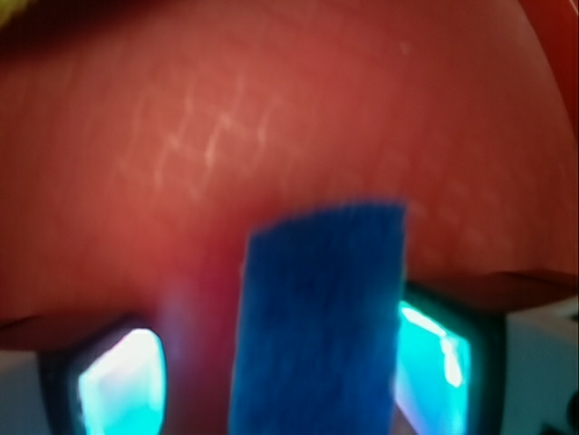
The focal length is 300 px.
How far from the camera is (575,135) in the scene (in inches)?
2.76

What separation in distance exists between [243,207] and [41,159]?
42mm

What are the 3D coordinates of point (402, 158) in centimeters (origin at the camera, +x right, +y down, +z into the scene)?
(2.8, -1.4, 6.6)

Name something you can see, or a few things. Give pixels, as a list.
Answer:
- sponge (320, 318)

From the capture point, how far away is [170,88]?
0.197ft

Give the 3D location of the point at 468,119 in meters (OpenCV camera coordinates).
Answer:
(0.045, -0.024, 0.067)

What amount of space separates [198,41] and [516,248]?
0.088 meters

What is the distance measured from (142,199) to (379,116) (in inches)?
2.11

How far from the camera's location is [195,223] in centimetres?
6.2

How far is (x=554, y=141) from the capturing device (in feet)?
0.229

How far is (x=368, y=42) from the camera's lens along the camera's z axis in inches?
2.52

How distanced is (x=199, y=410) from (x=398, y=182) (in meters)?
0.067

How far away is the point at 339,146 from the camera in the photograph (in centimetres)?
6.4

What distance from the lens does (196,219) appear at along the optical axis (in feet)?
0.203

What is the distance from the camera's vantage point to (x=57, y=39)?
0.057 meters
